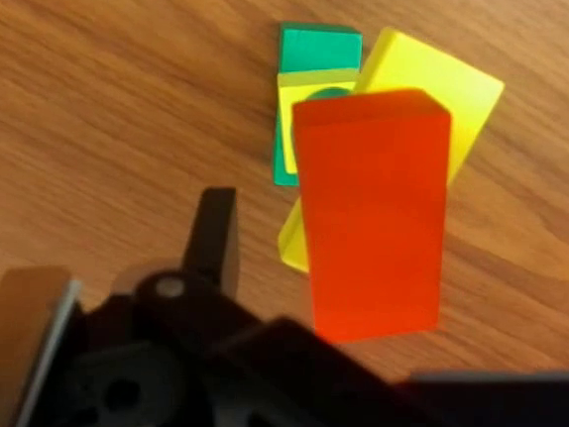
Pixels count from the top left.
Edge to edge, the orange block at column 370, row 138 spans 3 cm.
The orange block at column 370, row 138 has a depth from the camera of 14 cm.
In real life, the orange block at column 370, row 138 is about 5 cm long.
